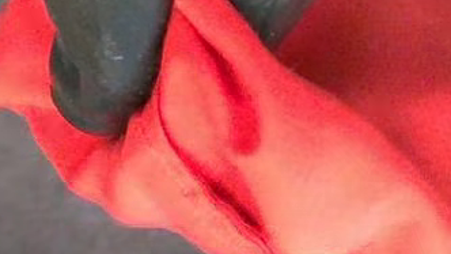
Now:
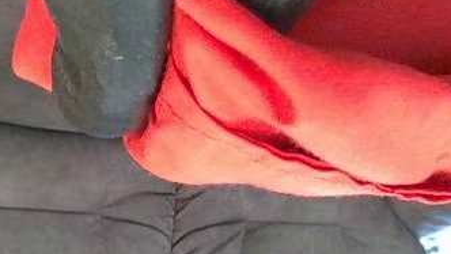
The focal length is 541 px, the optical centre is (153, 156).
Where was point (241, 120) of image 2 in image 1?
moved
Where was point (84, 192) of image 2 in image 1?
out of view
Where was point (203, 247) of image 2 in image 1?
out of view
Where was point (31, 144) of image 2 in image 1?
out of view
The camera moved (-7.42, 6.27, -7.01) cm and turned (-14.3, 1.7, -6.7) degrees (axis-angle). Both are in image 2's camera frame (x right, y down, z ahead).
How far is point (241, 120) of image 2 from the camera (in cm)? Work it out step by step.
Match in image 1: it moved, so can't triangulate
Depth by eye ≈ 6.6 cm
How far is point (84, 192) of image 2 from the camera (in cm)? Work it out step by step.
Match in image 1: out of view, so can't triangulate
Depth by eye ≈ 86.9 cm
